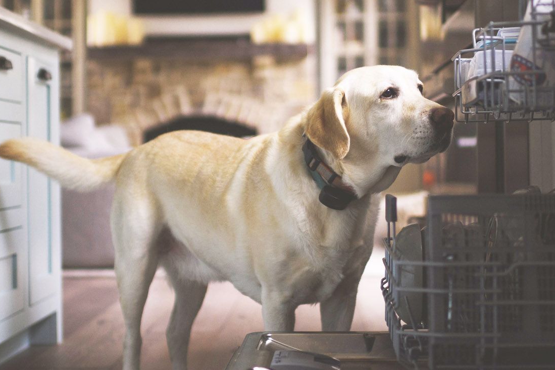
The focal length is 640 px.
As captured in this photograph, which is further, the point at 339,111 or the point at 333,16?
the point at 333,16

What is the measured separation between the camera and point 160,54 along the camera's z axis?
6.39 meters

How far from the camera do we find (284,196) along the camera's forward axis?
132 centimetres

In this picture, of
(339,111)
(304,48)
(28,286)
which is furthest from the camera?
(304,48)

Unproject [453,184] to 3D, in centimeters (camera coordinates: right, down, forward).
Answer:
(181, -2, 663)

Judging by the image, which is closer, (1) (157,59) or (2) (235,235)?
(2) (235,235)

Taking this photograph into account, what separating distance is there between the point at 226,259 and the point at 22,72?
1.05 metres

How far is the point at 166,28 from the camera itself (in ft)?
21.9

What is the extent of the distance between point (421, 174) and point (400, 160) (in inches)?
213

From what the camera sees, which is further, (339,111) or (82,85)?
(82,85)

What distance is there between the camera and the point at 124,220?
5.45ft

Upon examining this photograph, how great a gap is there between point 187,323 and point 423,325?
861 millimetres

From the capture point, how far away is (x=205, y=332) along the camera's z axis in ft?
7.72

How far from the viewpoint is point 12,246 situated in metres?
1.96

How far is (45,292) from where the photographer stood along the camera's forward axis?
2175 mm

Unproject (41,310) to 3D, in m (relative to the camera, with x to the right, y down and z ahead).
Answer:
(-0.78, 0.41, 2.14)

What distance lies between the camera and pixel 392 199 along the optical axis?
3.43 ft

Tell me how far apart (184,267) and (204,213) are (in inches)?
10.1

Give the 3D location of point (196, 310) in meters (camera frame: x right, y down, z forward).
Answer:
(-0.22, 0.34, 1.77)

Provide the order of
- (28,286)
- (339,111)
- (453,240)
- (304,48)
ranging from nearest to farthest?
(453,240) < (339,111) < (28,286) < (304,48)

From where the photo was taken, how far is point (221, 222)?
1.48 m

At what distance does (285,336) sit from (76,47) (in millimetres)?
6444

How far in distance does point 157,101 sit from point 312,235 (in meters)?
5.53
